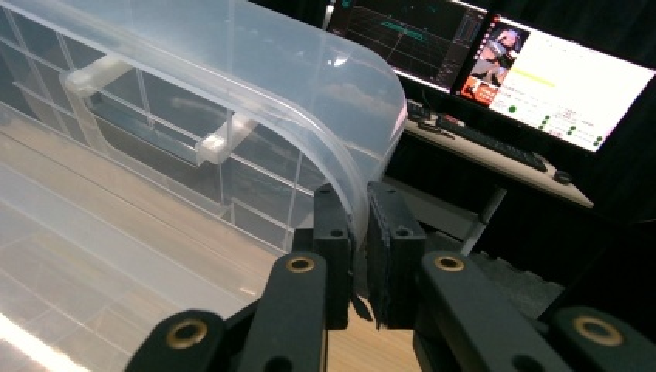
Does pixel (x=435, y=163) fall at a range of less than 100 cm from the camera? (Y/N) N
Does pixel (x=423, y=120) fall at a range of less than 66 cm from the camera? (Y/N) N
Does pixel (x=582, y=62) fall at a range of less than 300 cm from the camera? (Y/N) Y
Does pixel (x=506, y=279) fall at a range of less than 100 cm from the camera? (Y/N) N
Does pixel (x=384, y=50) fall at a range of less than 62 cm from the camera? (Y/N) N
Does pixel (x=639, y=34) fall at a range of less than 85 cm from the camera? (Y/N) N
